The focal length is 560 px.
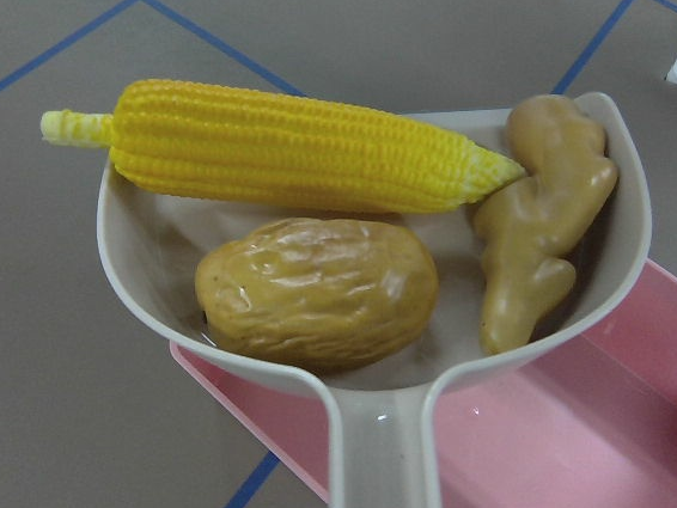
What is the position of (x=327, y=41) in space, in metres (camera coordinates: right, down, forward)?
(-0.011, -0.211, 0.555)

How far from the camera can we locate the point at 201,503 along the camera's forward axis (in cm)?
35.5

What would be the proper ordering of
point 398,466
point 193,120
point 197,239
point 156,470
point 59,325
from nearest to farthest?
point 398,466 < point 193,120 < point 197,239 < point 156,470 < point 59,325

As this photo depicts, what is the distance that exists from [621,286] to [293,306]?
11.2cm

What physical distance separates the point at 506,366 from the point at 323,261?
0.241 feet

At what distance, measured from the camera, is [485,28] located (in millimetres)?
586

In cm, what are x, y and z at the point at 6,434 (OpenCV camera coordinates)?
(-21.8, 11.8, 36.3)

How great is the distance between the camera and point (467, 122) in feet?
0.848

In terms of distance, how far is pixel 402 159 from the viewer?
220 mm

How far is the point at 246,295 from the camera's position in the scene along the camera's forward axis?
0.671 ft

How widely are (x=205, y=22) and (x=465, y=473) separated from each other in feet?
1.541

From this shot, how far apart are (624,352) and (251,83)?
0.391 metres

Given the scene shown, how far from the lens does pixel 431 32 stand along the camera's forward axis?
22.64 inches

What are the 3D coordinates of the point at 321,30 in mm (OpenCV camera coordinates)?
(-17, -223, 561)

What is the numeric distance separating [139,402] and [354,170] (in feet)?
0.837

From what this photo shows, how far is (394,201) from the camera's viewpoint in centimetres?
22.7

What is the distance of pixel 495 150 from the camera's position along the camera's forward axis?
0.256 m

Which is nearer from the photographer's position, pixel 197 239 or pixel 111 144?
pixel 111 144

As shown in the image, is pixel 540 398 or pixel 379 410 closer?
pixel 379 410

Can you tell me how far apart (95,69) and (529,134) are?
422 mm

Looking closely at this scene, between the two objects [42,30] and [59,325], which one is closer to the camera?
[59,325]

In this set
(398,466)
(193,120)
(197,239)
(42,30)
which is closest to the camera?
(398,466)

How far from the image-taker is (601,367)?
1.382 feet
